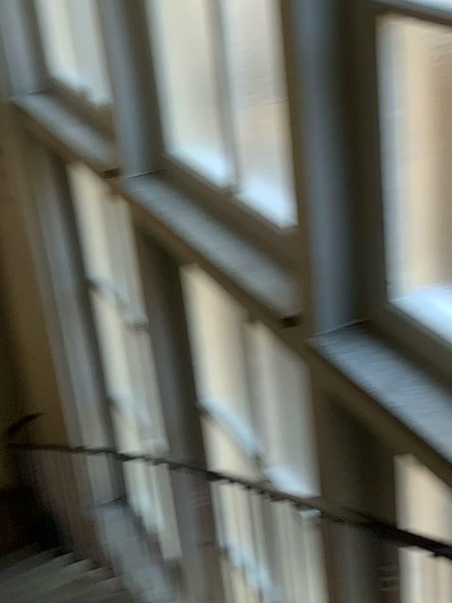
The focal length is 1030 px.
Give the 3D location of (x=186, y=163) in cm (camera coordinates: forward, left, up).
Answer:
(414, 16, 55)

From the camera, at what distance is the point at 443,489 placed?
2.64 meters

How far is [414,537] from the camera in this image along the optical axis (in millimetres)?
3130

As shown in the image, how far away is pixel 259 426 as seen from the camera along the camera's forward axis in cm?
404

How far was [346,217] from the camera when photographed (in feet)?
9.37

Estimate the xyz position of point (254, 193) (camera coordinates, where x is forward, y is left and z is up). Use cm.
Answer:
(389, -11, 41)

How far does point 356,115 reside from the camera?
2.70 metres

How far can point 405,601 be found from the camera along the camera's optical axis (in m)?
3.41

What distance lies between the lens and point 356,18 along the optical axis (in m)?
2.56

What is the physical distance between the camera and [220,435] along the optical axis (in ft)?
15.2

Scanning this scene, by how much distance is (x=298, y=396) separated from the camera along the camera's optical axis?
3219 mm

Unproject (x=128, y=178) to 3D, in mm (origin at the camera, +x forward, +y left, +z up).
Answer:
(4142, 393, 495)
